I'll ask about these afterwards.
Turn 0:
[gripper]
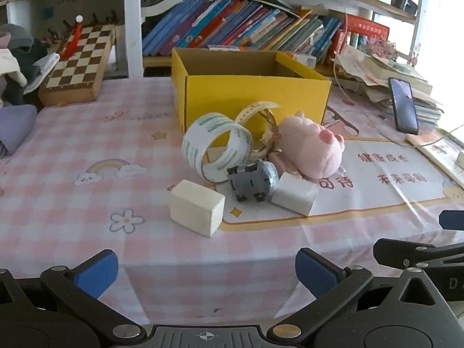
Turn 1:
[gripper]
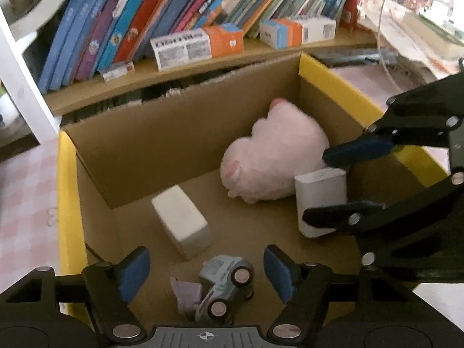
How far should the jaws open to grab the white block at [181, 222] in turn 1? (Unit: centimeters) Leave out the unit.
3.3
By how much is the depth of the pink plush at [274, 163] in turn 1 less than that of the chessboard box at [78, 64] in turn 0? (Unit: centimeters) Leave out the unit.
33.3
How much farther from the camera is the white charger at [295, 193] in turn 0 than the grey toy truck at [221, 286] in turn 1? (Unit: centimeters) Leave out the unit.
13.3
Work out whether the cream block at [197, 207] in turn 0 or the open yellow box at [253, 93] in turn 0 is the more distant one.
open yellow box
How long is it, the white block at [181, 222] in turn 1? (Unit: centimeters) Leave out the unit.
6.4
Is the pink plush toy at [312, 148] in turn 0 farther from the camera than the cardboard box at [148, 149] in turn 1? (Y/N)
Y.
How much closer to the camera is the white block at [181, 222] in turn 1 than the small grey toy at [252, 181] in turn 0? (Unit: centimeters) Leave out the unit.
8.4
